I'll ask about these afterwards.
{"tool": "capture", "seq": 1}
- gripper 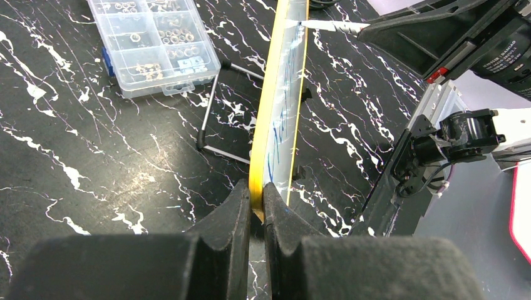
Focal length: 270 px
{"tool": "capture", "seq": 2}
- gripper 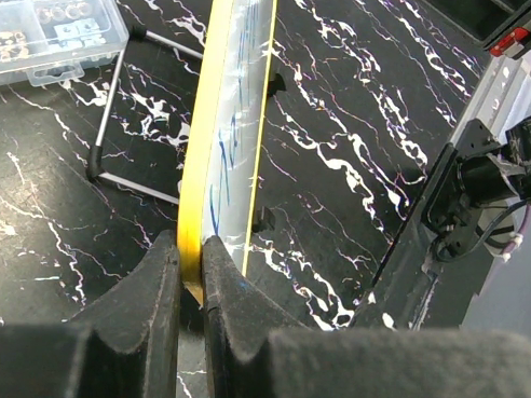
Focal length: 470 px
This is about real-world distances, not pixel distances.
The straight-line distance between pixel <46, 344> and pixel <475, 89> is 746 millimeters.
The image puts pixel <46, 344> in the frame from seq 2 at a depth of 39 millimeters.
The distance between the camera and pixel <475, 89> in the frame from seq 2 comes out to 696 millimeters.
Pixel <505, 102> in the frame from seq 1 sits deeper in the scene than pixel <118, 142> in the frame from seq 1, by 349 millimeters.
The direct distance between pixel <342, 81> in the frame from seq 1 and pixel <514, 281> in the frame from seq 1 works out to 613 millimeters.
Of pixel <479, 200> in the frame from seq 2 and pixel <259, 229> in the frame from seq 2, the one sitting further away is pixel <479, 200> in the frame from seq 2.
